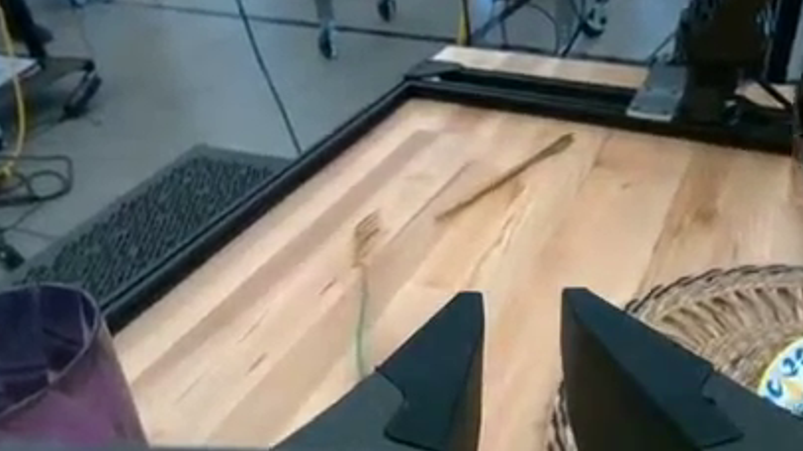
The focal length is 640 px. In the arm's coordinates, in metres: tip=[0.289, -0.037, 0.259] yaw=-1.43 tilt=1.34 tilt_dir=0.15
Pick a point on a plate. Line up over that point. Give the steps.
Plate: at (798, 374)
Spot straight below the gripper: below the image
Error right in the image ≈ 0.193 m
Error up in the image ≈ 0.207 m
Image right, in the arm's axes = (cos(yaw), sin(yaw)) = (cos(-1.43), sin(-1.43)) = (0.140, -0.990)
Image up, in the arm's axes = (-sin(yaw), cos(yaw)) = (0.990, 0.140)
Move = error right × image right + error up × image up = 0.193 × (0.140, -0.990) + 0.207 × (0.990, 0.140) = (0.232, -0.162) m
New position = tip + move = (0.289, -0.037) + (0.232, -0.162) = (0.521, -0.199) m
Distance to move = √(0.232² + (-0.162)²) = 0.283 m
Already lined up (within 0.02 m)? 0.283 ≥ 0.02, so no
